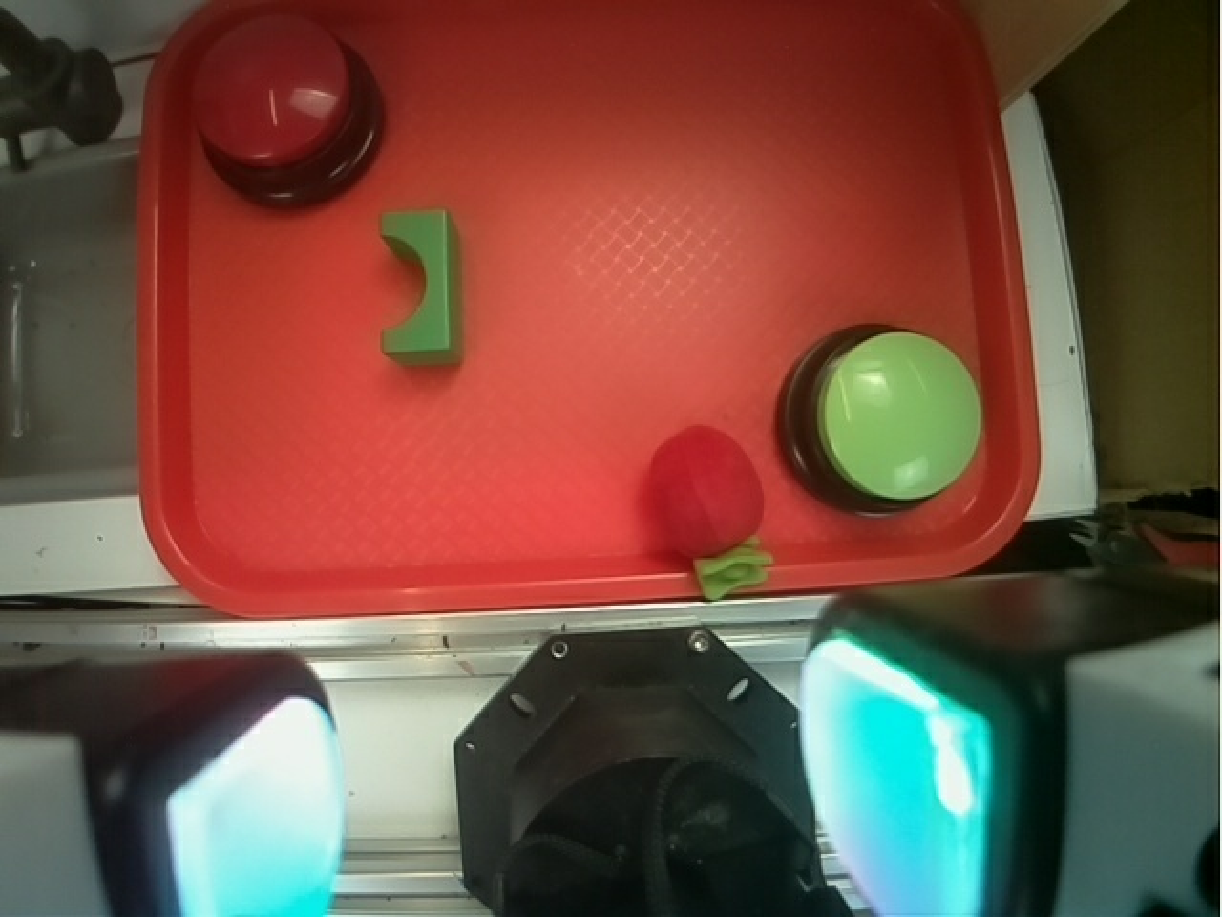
Tell me if the ball is wider than 3.4 cm.
A: Yes
B: No

A

Find the depth of the ball.
A: 25.0 cm
B: 12.7 cm

A

